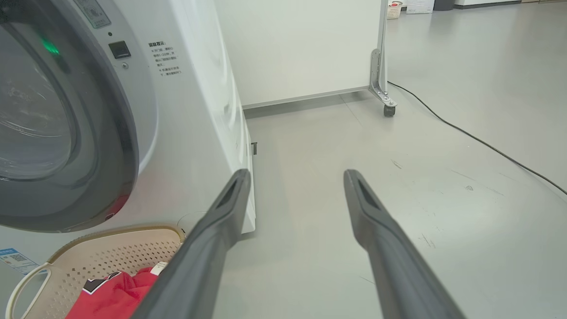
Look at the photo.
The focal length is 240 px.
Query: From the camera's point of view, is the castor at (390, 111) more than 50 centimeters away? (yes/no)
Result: Yes.
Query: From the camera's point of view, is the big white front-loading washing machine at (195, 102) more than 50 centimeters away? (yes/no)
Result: No.
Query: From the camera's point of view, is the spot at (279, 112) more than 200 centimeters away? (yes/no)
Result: No.
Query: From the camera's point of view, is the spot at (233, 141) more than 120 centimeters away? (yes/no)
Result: No.
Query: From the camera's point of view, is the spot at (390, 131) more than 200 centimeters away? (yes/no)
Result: No.
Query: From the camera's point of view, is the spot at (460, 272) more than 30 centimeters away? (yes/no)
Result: Yes.
